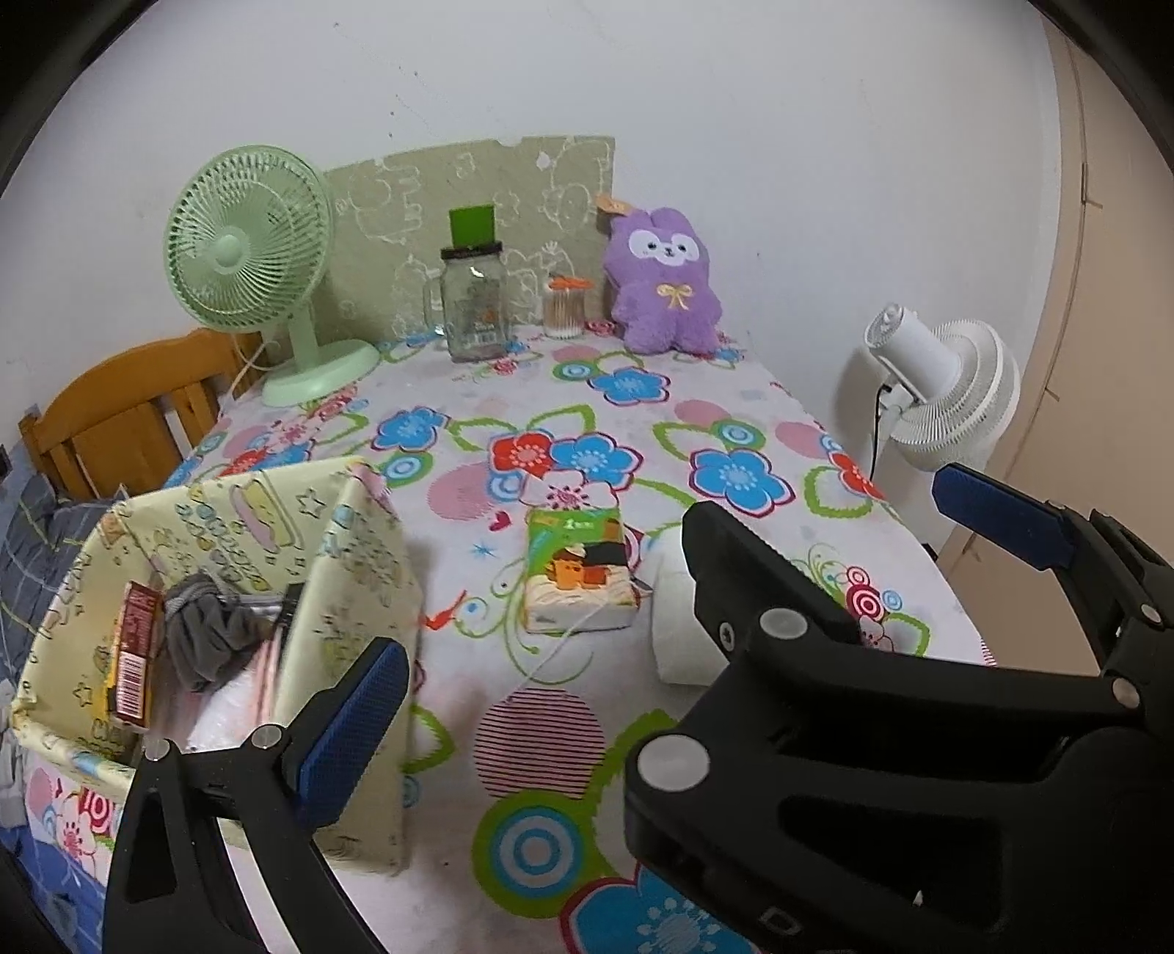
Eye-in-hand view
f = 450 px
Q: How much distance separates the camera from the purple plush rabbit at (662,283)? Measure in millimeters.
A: Around 482 mm
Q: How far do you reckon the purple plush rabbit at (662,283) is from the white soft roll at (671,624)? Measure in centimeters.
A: Around 43.1 cm
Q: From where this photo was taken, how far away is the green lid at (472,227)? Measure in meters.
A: Around 0.411 m
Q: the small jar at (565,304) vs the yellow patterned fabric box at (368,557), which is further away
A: The small jar
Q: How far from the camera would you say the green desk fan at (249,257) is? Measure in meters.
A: Around 0.294 m
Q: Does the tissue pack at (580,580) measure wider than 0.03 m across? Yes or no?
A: Yes
